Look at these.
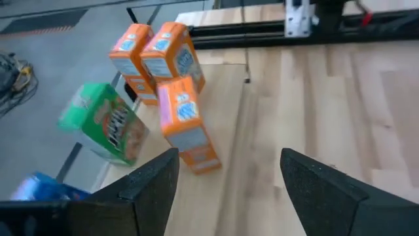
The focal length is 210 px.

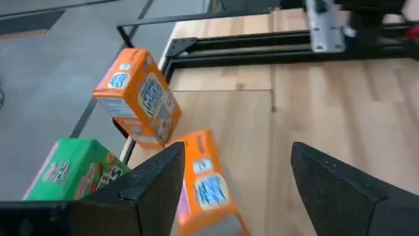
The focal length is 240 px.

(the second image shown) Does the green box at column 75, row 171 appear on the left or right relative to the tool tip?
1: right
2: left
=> 2: left
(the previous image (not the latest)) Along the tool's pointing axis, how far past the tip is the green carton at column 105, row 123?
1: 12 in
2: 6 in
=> 2: 6 in
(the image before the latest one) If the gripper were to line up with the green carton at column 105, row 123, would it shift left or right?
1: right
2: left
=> 2: left
